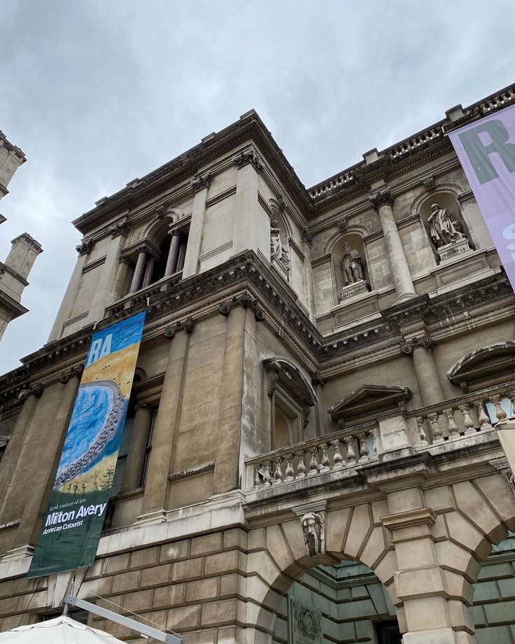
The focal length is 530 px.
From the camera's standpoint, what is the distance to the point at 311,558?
1012 centimetres

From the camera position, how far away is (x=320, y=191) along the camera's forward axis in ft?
78.1

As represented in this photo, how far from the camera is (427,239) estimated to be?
19109mm

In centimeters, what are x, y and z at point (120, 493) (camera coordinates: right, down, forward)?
(-351, 437, 1346)

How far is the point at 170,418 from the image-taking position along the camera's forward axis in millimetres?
13359

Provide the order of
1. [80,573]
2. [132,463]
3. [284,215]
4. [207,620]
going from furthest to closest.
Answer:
[284,215] → [132,463] → [80,573] → [207,620]

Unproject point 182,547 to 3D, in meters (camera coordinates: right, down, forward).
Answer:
(-1.55, 4.64, 10.87)

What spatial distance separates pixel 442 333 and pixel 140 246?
12.1 m

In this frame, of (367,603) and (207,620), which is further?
(367,603)

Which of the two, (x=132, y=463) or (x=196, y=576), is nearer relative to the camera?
(x=196, y=576)

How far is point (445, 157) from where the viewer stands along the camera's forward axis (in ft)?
68.2

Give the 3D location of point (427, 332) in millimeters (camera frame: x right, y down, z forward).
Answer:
(5233, 334, 16250)

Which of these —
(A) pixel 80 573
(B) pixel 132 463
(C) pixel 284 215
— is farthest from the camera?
(C) pixel 284 215

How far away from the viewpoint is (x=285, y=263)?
19.2 metres

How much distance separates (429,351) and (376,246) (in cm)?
586

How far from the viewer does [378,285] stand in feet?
63.1

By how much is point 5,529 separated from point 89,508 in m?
3.92

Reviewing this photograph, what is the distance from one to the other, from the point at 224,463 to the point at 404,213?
515 inches

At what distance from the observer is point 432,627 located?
8.15 m

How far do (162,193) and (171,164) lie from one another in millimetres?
1258

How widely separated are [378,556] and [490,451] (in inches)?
108

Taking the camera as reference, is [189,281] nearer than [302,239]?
Yes

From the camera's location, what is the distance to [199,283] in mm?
15906
